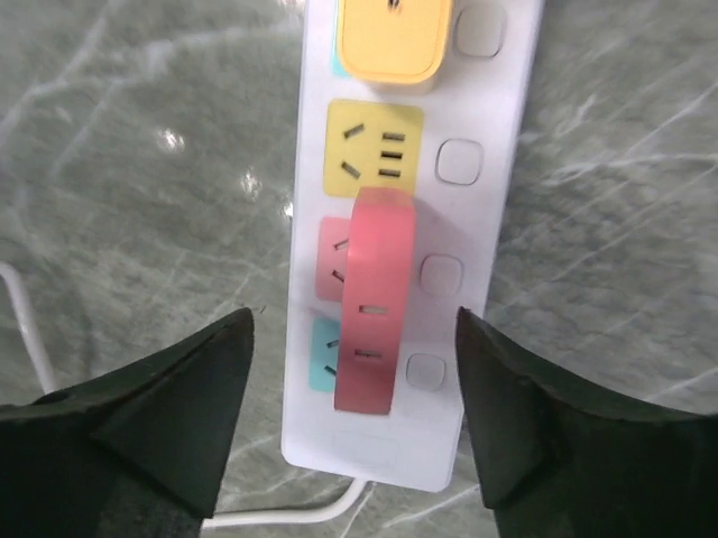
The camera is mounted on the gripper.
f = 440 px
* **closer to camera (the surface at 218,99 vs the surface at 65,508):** The surface at 65,508
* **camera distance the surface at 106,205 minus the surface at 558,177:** 0.04m
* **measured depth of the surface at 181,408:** 0.10m
